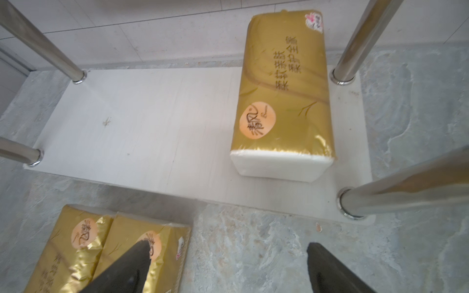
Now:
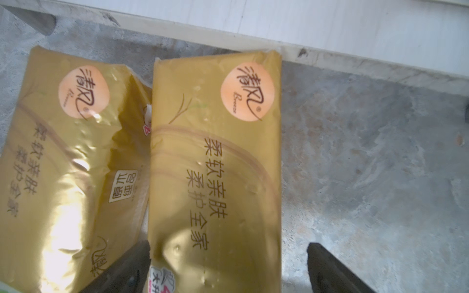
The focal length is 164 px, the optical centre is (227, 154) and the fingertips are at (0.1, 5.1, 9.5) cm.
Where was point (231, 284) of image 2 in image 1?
out of view
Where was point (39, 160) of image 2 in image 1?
[53, 276]
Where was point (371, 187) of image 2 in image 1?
[270, 267]
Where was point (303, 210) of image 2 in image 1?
[227, 290]
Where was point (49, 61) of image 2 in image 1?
[70, 216]
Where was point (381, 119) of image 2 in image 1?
[269, 217]
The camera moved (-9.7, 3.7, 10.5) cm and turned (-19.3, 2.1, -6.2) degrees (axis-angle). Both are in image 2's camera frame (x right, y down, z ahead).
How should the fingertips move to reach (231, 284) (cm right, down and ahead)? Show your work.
Match in image 1: out of view, so can't triangulate
Depth ~ 9.3 cm
Right of the camera ~ 0.3 cm
Down from the camera ~ 6.9 cm
From the fingertips = (right, down, depth) - fingertips = (0.3, 6.9, 9.3) - (0.1, 5.1, 9.5) = (0.2, 1.8, -0.2) cm
Between the fingers? maybe
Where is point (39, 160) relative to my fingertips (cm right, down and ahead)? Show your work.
Match in image 1: (53, 276)
Lens distortion: small, but non-square pixels can throw off triangulation
Depth ~ 10.8 cm
Right of the camera = (x - centre x) * depth / focal length = (39 - 227) * 10.8 / 164 = -12.4 cm
Down from the camera = (y - centre y) * depth / focal length = (160 - 154) * 10.8 / 164 = 0.4 cm
From the fingertips = (right, down, depth) - fingertips = (-12.4, 0.4, 10.8) - (0.1, 5.1, 9.5) = (-12.5, -4.7, 1.3) cm
Between the fingers? no
